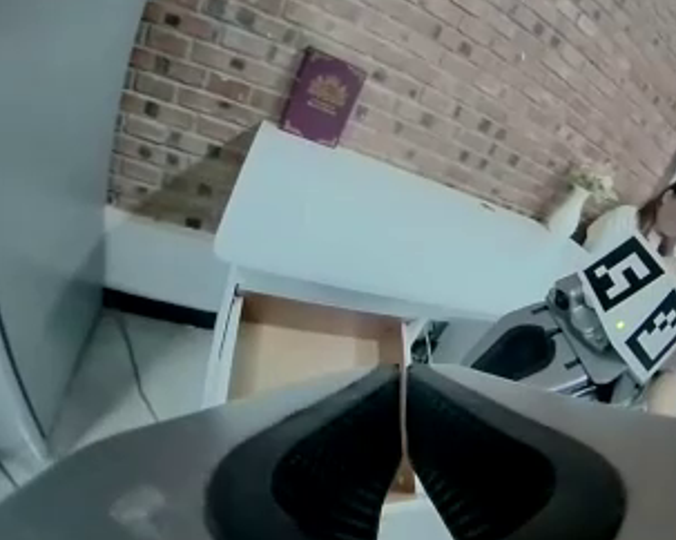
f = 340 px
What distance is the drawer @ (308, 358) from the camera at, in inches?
About 24.4 in from the camera.

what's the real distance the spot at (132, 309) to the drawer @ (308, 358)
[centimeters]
Just about 79.6 cm.

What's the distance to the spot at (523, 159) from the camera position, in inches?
40.4 in from the camera.

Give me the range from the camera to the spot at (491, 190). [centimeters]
Estimated at 108.8 cm.

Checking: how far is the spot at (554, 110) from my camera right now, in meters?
About 0.919 m from the camera.

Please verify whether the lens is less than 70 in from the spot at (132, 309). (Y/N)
Y

